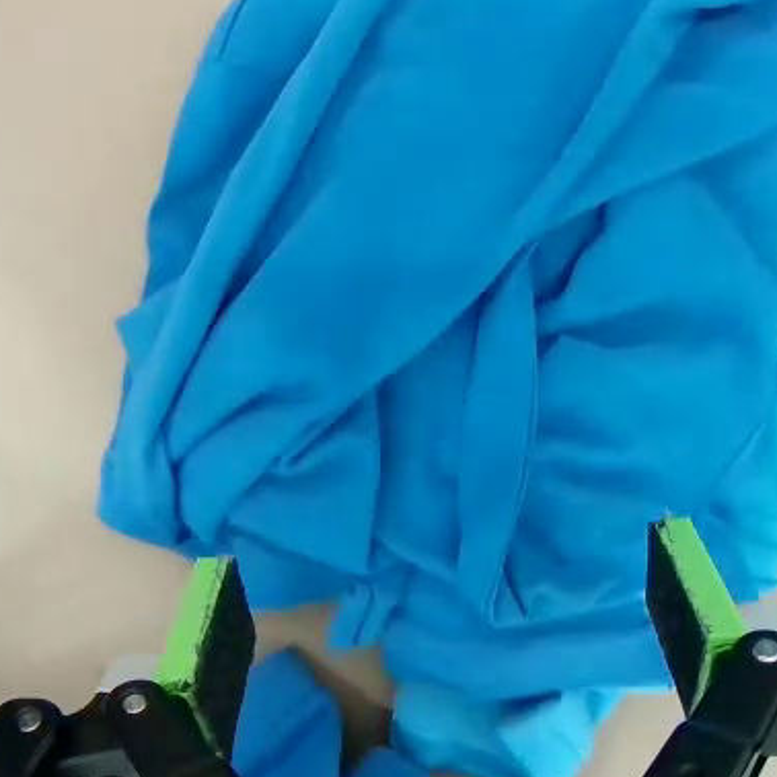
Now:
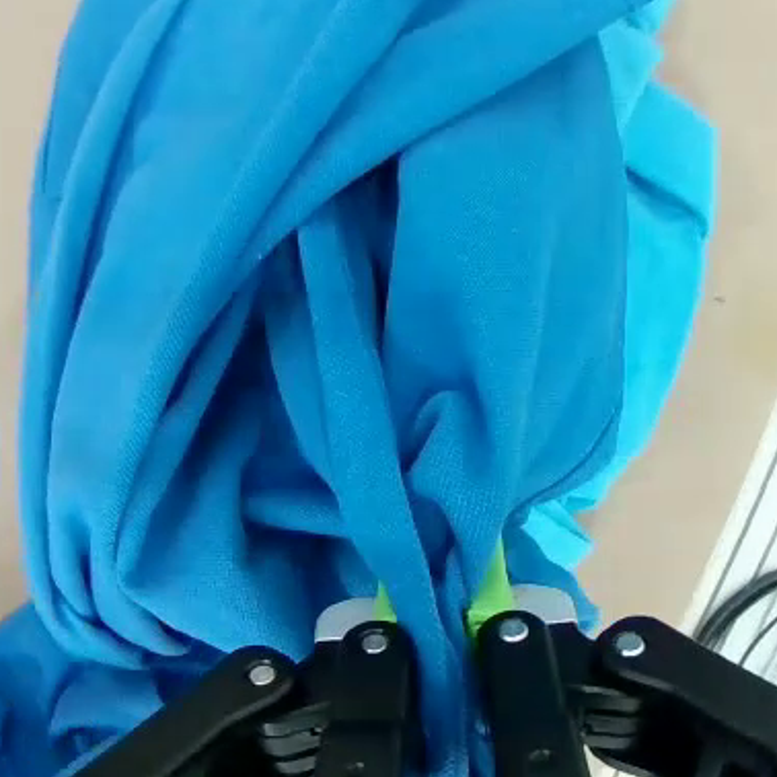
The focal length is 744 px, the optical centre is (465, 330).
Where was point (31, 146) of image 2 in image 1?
hidden
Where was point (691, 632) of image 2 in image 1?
out of view
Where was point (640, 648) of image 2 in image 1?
on the gripper
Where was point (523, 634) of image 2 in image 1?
on the gripper
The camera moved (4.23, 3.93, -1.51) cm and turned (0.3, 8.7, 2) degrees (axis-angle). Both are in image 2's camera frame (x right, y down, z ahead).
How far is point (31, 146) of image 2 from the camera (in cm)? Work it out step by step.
Match in image 1: hidden, so can't triangulate
Depth by eye ≈ 25.4 cm
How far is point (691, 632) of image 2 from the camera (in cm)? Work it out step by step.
Match in image 1: out of view, so can't triangulate
Depth by eye ≈ 50.9 cm
